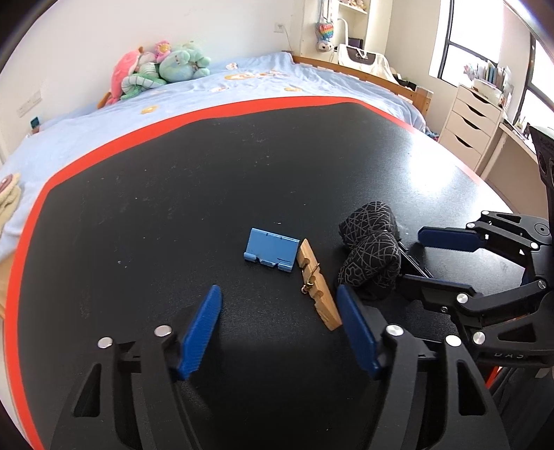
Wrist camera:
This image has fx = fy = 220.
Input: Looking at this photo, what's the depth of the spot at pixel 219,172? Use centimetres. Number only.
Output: 20.3
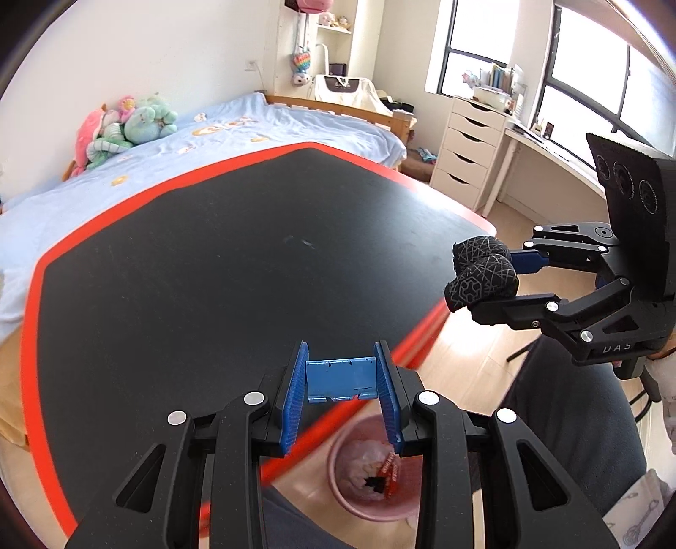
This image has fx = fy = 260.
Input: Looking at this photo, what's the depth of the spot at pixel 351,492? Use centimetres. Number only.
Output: 44.0
